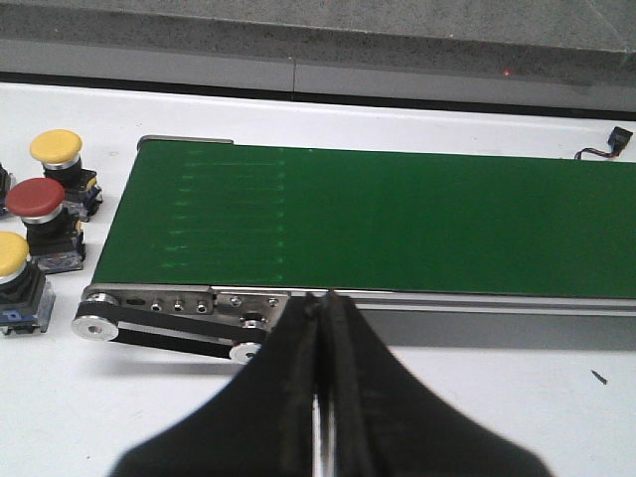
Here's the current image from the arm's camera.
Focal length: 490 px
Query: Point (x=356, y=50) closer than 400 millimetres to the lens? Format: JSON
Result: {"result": false}
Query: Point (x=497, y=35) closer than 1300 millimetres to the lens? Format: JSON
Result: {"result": true}
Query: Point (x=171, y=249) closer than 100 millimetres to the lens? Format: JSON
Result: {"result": false}
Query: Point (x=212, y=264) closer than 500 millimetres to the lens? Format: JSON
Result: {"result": true}
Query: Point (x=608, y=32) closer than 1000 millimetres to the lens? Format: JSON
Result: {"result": true}
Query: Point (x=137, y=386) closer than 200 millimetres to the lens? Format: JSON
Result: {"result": false}
